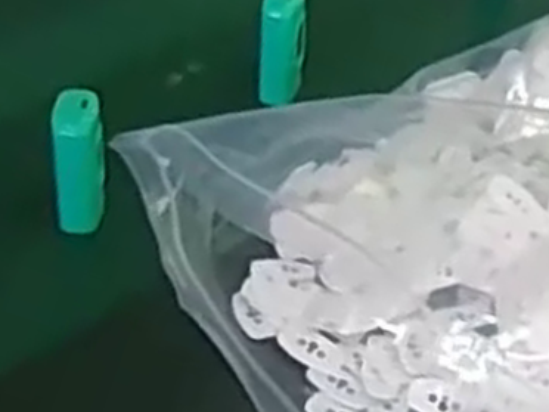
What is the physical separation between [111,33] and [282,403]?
34.4 centimetres

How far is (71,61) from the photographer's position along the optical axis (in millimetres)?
732

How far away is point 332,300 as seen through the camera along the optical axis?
1.766 ft

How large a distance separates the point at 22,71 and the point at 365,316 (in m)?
0.31

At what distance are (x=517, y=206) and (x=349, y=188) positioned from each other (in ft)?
0.27

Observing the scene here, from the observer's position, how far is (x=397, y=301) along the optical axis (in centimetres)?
53.4

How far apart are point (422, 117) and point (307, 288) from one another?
0.438ft

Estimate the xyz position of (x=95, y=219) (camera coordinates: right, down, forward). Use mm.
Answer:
(-89, 6, 595)

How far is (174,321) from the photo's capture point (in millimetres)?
525

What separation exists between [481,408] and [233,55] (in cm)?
31.7

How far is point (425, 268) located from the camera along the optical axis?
0.54 m

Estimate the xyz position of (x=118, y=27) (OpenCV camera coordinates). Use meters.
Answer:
(-0.101, -0.116, 0.767)

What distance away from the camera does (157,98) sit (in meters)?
0.69

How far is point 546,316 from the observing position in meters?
0.50

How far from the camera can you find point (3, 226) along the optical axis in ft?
2.03

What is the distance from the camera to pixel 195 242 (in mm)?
570

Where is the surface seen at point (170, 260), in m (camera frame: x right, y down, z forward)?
(-0.047, 0.024, 0.541)

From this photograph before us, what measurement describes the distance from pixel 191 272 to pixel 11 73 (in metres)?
0.24
